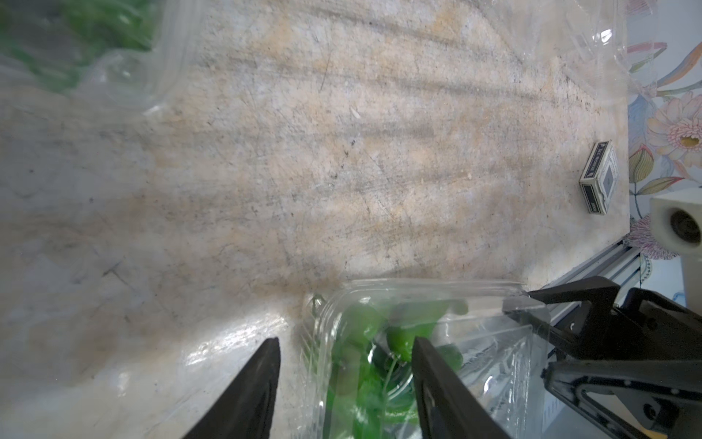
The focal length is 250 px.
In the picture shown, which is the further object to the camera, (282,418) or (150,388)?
(282,418)

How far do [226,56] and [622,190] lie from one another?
2.238 feet

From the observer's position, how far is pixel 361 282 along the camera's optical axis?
6.98 inches

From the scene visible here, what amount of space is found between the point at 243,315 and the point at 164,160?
0.284ft

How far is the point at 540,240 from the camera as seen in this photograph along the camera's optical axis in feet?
1.026

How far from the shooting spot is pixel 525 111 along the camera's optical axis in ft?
0.943

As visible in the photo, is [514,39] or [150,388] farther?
[514,39]

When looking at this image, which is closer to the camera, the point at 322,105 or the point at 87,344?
the point at 87,344

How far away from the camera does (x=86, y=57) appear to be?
105mm

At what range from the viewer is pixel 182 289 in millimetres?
125

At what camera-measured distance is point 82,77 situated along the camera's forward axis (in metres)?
0.105

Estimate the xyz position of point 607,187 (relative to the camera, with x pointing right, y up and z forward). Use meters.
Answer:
(0.392, 0.037, 0.371)

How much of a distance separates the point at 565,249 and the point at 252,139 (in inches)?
16.93

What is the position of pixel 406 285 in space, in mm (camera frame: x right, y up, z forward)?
(47, -53, 197)

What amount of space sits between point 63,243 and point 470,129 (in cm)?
28.6

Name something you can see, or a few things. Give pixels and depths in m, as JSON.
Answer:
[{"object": "small box", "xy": [600, 176], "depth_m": 0.358}]

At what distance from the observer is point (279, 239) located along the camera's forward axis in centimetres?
14.8

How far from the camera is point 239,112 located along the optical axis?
0.136 m
